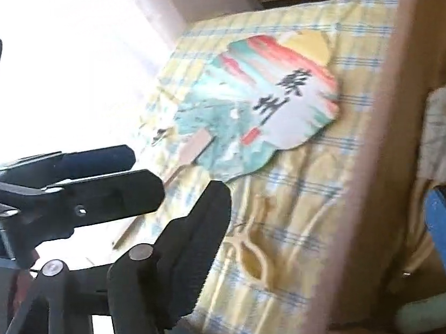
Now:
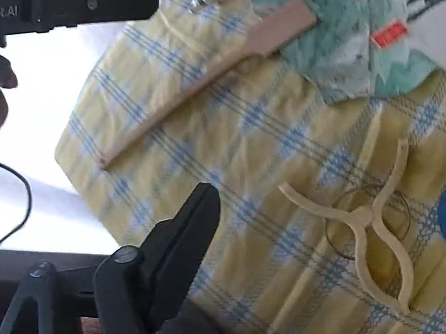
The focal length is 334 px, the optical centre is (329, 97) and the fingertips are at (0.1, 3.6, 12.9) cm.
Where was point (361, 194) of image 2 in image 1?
[242, 227]
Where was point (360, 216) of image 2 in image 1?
[238, 238]
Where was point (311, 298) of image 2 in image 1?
[226, 291]
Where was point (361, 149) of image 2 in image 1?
[240, 204]
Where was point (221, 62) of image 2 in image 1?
[169, 173]
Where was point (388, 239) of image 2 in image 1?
[253, 248]
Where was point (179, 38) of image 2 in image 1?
[147, 163]
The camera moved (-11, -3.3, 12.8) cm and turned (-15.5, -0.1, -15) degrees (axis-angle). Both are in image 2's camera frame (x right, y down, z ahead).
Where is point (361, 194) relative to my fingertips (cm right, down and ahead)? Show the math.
Match in image 1: (242, 227)
Lens distortion: too large to triangulate
Estimated depth: about 16.4 cm
Right of the camera = (x - centre x) * depth / focal length = (361 - 329) * 16.4 / 334 = 1.6 cm
Down from the camera = (y - centre y) * depth / focal length = (194 - 97) * 16.4 / 334 = 4.8 cm
Offset = (right, down, depth) - fingertips = (1.6, 4.8, 16.4) - (0.1, 3.6, 12.9) = (1.5, 1.2, 3.5) cm
Between the fingers? no
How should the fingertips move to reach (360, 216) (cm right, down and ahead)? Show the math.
Match in image 1: (238, 238)
Lens distortion: too large to triangulate
Estimated depth: about 15.7 cm
Right of the camera: about 1.5 cm
Down from the camera: about 5.9 cm
Offset = (right, down, depth) - fingertips = (1.5, 5.9, 15.7) - (0.1, 3.6, 12.9) = (1.4, 2.3, 2.8) cm
Between the fingers? no
